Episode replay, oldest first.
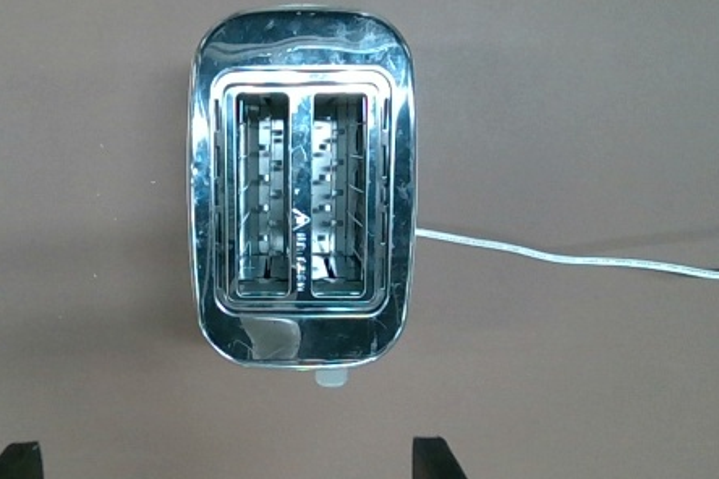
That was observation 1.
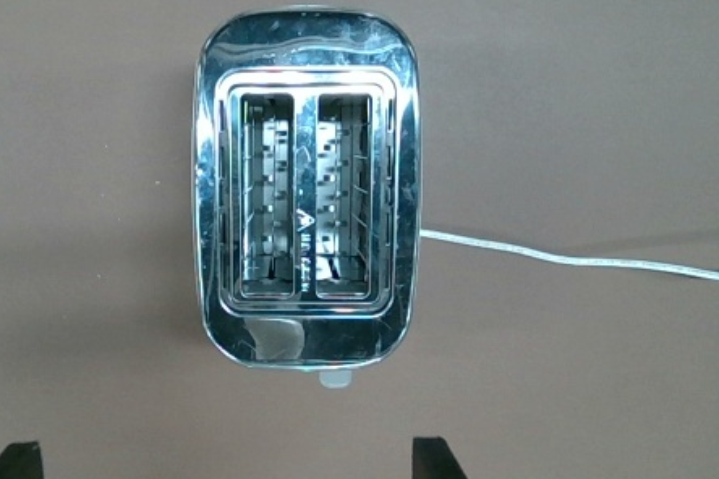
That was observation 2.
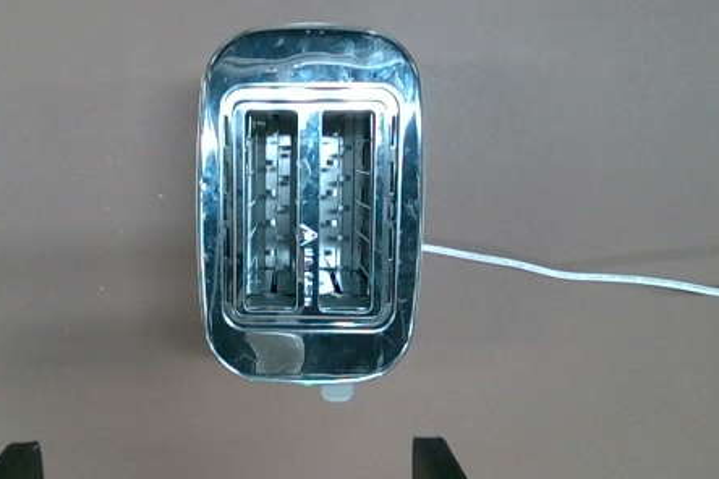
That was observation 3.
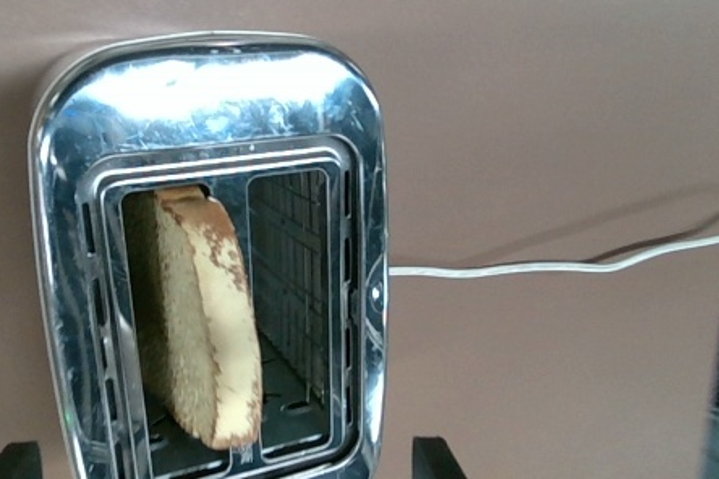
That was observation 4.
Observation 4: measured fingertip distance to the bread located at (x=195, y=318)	7.9 centimetres
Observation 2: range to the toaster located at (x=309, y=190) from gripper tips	27.8 centimetres
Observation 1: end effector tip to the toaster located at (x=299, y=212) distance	27.5 centimetres
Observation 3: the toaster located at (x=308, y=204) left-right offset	4.0 centimetres right
